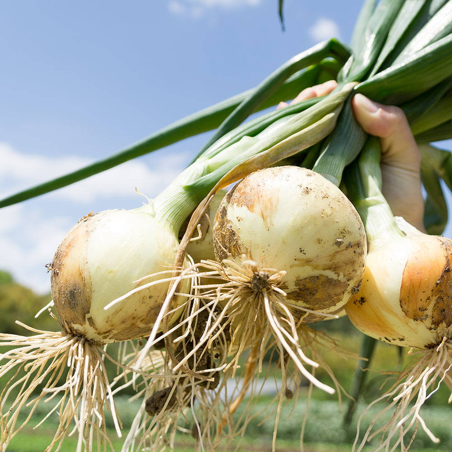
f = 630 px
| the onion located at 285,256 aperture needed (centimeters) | 8.8 |
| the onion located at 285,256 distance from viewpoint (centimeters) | 36.2 |
